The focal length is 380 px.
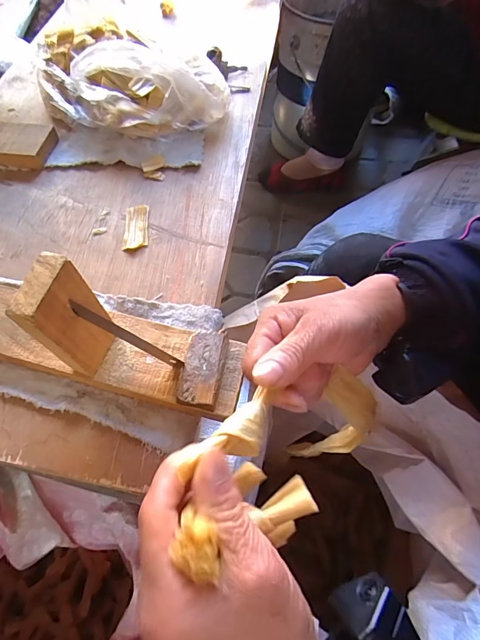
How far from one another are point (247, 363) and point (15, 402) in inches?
7.45

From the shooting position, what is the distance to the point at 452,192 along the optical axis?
2.423 feet

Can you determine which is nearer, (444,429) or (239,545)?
(239,545)

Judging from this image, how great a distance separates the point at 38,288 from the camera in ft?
0.658

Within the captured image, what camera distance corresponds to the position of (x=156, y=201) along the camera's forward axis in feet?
1.311

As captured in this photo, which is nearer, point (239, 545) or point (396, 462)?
point (239, 545)

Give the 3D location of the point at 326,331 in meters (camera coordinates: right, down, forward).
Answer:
(0.052, 0.006, 0.246)

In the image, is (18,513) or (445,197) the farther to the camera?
(445,197)

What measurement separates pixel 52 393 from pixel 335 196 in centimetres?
91.7

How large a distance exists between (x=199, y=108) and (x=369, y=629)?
1.494 ft

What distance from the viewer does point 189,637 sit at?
16.7 cm

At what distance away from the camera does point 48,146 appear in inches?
16.65

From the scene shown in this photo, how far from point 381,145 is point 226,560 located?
1.234m

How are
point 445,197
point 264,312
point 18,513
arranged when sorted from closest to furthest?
1. point 264,312
2. point 18,513
3. point 445,197

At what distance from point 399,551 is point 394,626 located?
0.451 meters

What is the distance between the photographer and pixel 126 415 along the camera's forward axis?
286 mm

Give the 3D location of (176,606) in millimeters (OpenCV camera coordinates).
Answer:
(-28, 120, 169)

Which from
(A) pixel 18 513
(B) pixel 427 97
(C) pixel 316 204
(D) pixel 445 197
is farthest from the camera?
(C) pixel 316 204

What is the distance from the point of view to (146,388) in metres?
0.278

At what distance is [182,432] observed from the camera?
0.283 m

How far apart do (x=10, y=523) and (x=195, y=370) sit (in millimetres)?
252

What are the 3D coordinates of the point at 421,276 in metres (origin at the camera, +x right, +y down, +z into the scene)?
(0.138, -0.035, 0.305)

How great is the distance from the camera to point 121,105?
1.292 feet
